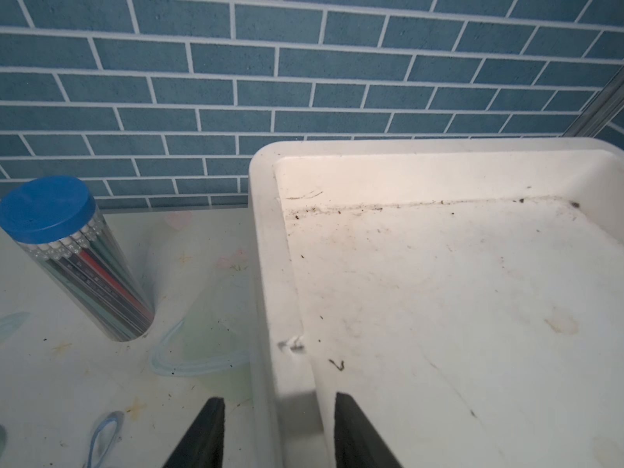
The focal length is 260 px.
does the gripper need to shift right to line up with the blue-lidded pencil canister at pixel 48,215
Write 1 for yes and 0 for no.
0
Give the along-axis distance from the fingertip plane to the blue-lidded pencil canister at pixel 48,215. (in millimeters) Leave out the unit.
143
